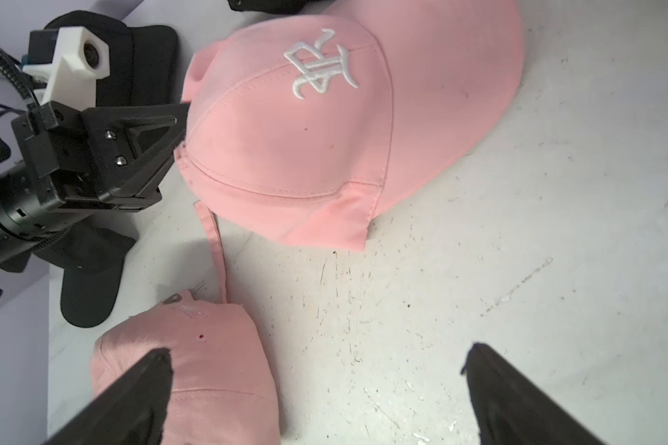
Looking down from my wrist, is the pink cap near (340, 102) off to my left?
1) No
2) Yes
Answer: 1) No
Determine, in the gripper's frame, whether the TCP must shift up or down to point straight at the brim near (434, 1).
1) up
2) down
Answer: 1) up
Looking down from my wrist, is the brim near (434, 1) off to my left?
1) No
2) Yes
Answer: 1) No
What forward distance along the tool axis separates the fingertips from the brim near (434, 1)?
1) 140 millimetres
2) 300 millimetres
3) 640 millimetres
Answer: 1) 140 millimetres
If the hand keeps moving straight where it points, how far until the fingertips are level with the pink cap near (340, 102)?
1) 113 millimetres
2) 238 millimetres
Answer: 1) 113 millimetres
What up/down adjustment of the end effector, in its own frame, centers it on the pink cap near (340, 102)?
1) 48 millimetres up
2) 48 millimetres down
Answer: 1) 48 millimetres up
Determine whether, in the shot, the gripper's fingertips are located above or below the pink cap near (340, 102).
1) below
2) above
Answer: 1) below
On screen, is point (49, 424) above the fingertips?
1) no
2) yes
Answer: 1) no
